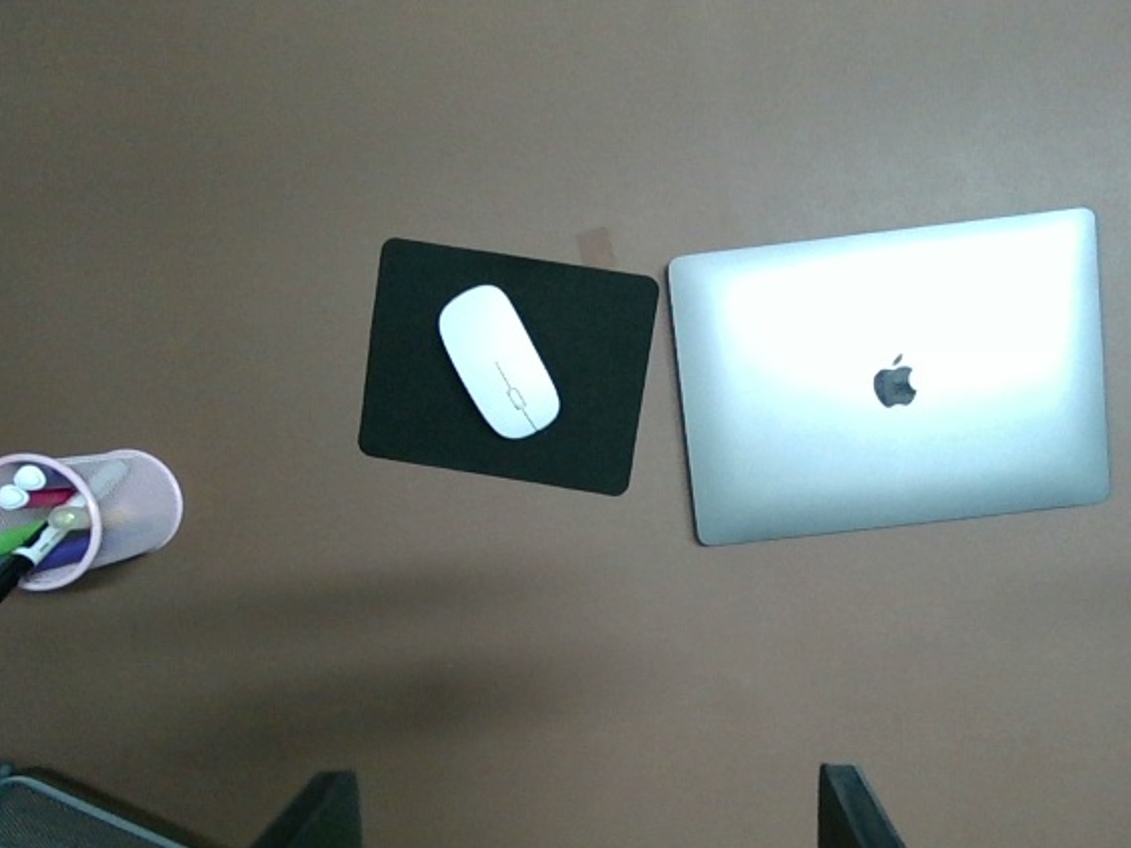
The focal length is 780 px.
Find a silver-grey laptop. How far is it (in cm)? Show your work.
Pixel: (892, 376)
Edges: (681, 401), (1101, 354)
Apparent size = √((1101 − 681)² + (401 − 354)²) = 423 px
Physical size ≈ 30.1 cm
Depth = focal length × physical size ÷ apparent size = 780 × 30.1 ÷ 423 = 55.5 cm
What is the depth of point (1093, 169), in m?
0.543
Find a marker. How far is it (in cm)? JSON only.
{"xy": [15, 497], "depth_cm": 47.1}
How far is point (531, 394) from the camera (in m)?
0.555
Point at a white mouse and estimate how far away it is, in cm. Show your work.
Pixel: (497, 360)
Edges: (461, 294), (534, 432)
Apparent size = √((534 − 461)² + (432 − 294)²) = 156 px
Physical size ≈ 11.1 cm
Depth = focal length × physical size ÷ apparent size = 780 × 11.1 ÷ 156 = 55.5 cm
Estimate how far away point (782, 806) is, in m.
0.600
